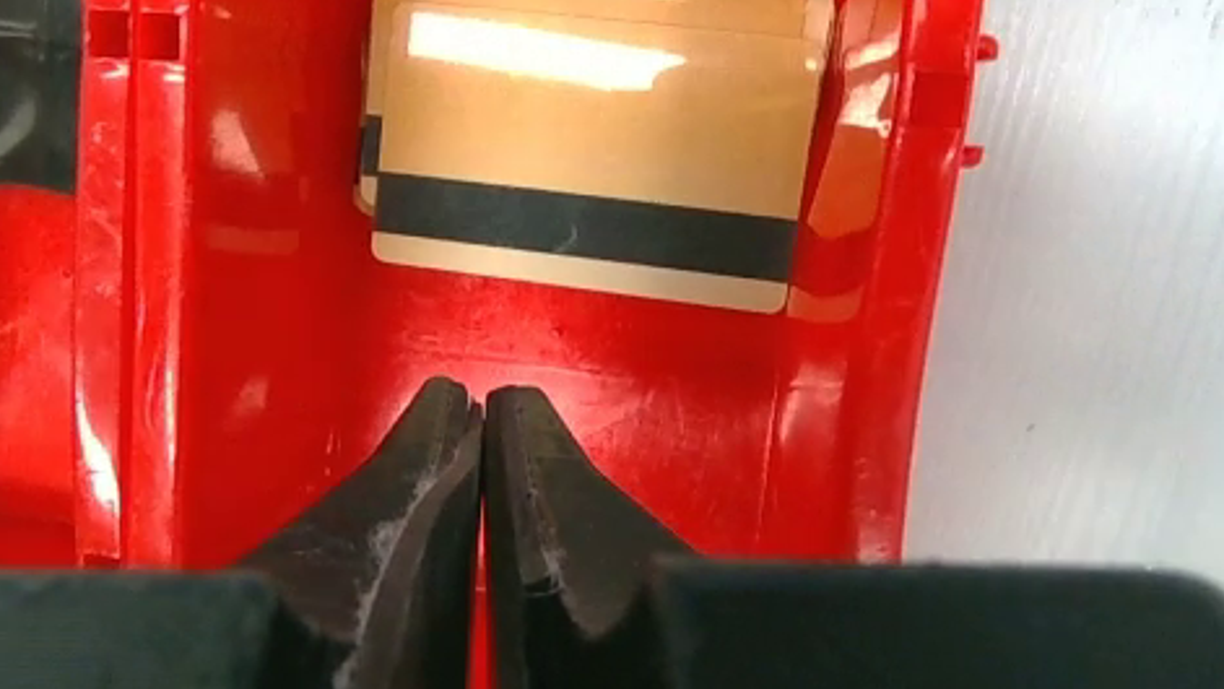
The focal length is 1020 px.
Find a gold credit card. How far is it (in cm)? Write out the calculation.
Pixel: (596, 120)
Edges: (371, 89), (807, 144)
Size in pixels = sqrt((807 - 371)^2 + (144 - 89)^2) = 439 px
Actual size: about 9.1 cm
Distance from the camera = focal length * actual size / size in pixels = 1020 * 9.1 / 439 = 21.1 cm
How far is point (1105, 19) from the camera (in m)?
0.204
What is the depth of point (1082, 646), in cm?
3.1
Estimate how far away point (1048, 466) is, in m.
0.217
